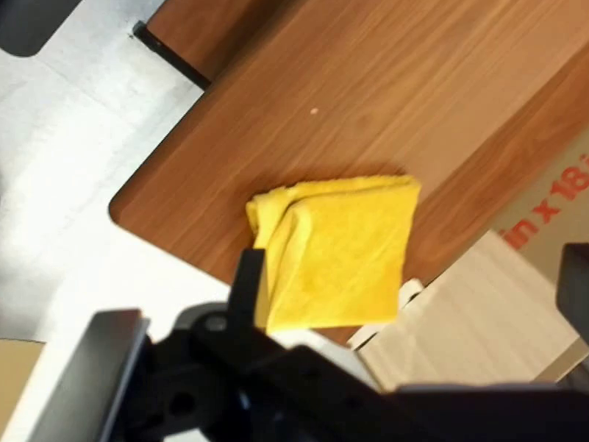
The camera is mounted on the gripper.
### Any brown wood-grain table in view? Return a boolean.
true

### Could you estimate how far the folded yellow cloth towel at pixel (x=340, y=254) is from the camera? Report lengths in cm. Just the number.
54.6

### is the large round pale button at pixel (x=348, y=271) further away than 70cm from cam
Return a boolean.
not in the image

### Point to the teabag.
not in frame

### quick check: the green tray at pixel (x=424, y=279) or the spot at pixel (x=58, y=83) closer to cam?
not found

